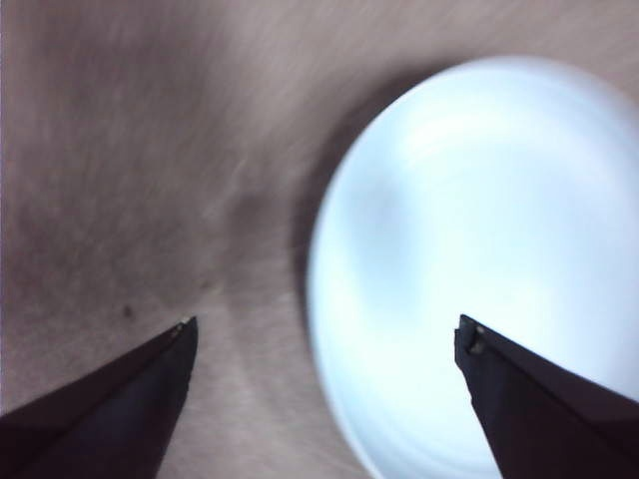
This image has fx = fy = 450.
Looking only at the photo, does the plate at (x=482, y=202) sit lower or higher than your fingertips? higher
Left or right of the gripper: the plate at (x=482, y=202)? right
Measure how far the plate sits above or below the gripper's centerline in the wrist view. 1.5 cm up
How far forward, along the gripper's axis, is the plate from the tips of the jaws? roughly 8.8 cm
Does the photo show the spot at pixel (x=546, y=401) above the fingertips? no
